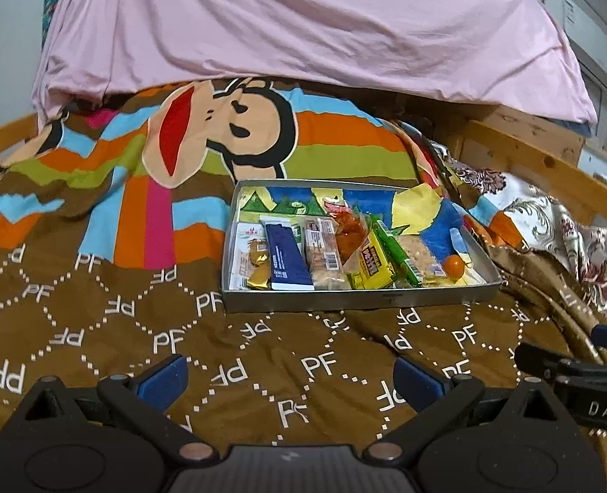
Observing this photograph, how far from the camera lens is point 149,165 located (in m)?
0.48

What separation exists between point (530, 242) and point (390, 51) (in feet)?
1.68

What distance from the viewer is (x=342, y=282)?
348mm

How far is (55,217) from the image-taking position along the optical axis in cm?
31.9

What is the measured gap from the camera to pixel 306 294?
0.33m

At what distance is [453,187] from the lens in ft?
1.92

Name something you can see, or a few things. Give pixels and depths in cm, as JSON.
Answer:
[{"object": "cracker bar", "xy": [323, 252], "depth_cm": 38.0}, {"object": "dark blue pack", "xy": [289, 256], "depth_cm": 37.2}, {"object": "shallow metal tray", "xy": [358, 299], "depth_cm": 33.8}, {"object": "small orange fruit", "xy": [454, 265], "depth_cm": 38.9}, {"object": "striped cartoon monkey panel", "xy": [219, 126], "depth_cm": 54.4}, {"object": "yellow pack", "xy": [371, 261], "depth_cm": 36.6}]

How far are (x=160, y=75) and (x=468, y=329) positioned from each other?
0.80 meters

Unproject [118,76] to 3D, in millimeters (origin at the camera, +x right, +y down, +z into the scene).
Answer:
(-460, -450, 641)

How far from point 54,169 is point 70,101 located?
0.28 metres

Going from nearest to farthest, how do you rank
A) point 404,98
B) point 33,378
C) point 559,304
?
point 33,378 → point 559,304 → point 404,98

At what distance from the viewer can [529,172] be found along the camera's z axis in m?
0.56

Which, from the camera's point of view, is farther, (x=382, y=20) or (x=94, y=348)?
(x=382, y=20)

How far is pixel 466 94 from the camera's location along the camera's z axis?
65.4 centimetres

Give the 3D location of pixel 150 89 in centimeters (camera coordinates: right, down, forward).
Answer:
(-35.1, -37.8, 63.1)

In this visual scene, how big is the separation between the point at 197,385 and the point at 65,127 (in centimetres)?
67.0

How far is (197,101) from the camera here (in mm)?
583

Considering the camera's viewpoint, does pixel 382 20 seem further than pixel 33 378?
Yes
